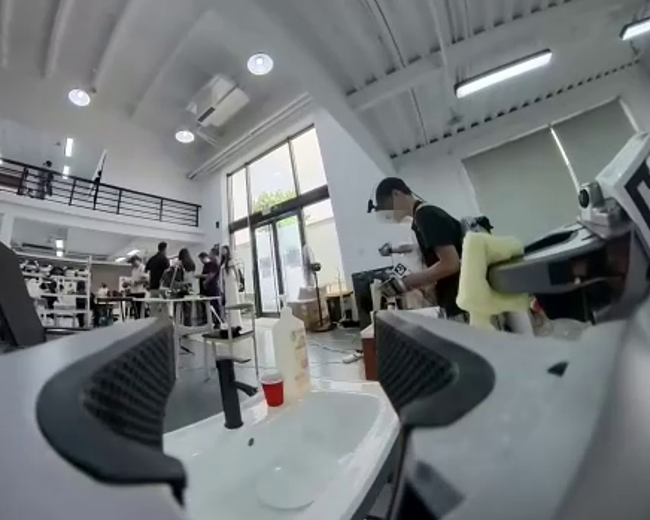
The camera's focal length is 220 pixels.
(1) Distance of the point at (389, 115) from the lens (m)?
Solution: 2.524 meters
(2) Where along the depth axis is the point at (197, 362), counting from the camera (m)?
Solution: 2.260 meters
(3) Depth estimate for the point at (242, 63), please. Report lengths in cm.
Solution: 351.8 centimeters
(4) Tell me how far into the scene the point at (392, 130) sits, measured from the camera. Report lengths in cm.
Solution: 290.9 centimeters
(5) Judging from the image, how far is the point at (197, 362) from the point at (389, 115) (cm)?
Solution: 379.5 centimeters
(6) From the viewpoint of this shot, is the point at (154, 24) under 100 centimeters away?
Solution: No
